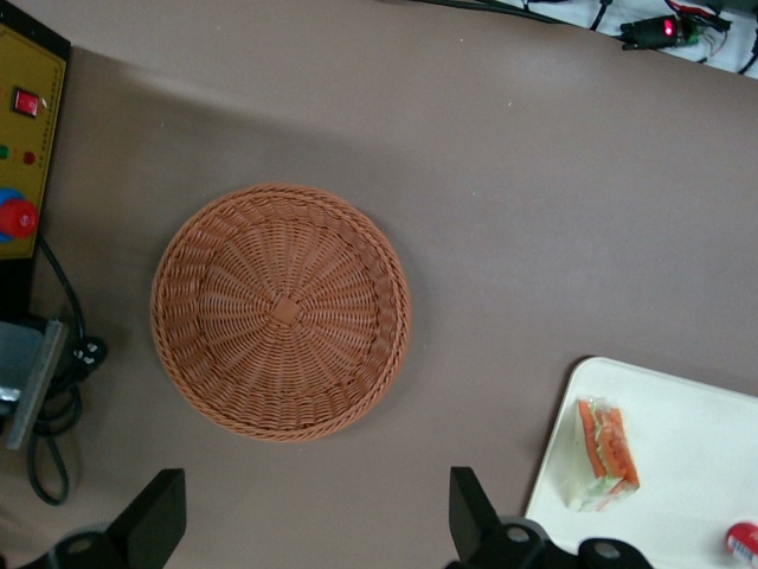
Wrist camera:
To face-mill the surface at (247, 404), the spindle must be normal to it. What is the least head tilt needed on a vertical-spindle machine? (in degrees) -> ~39 deg
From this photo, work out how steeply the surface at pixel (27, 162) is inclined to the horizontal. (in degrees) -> ~89 deg
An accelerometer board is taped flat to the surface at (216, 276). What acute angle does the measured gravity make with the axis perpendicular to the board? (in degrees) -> ~5 deg
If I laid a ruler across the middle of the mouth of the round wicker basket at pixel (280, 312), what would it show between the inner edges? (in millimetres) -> ~272 mm
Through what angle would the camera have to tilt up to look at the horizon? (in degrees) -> ~85 deg
